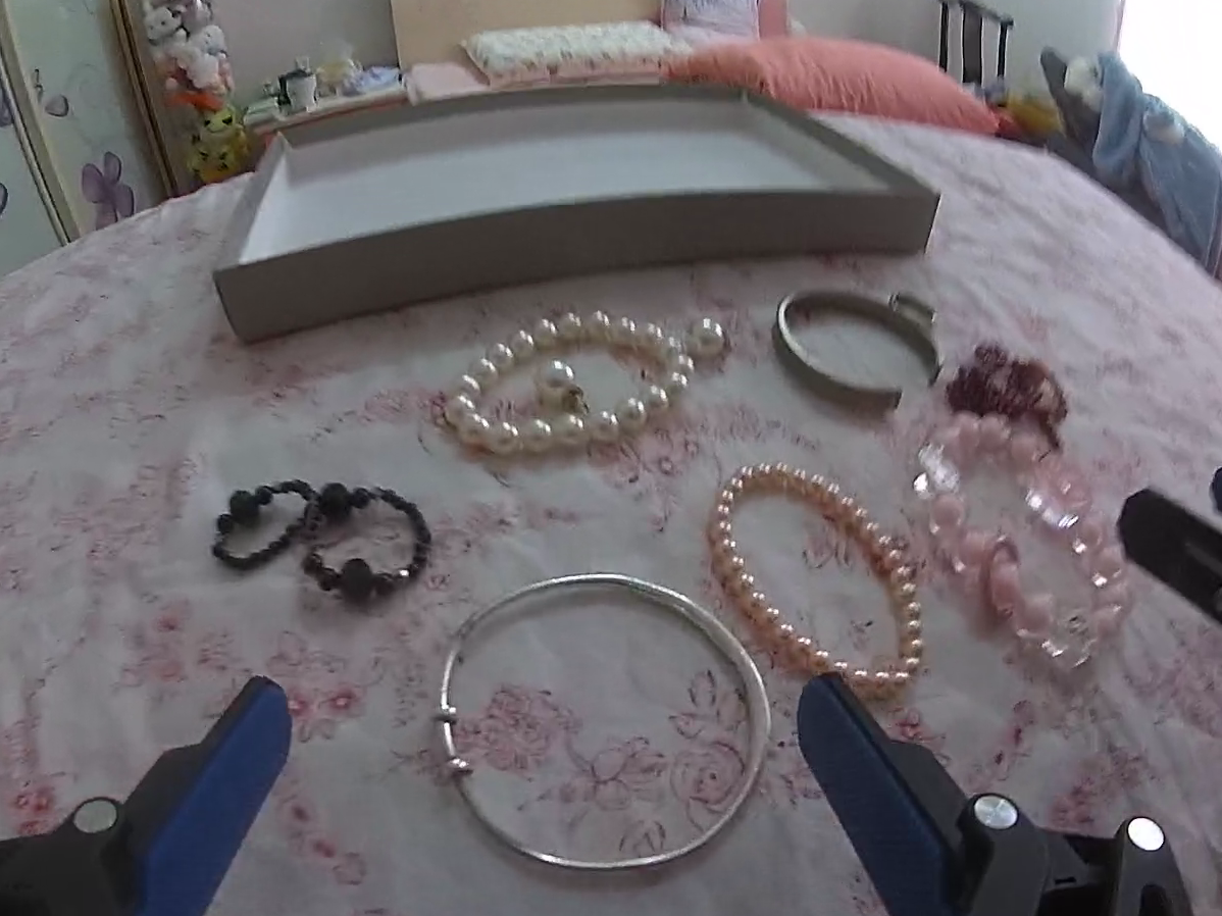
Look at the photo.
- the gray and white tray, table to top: 3.6 centimeters
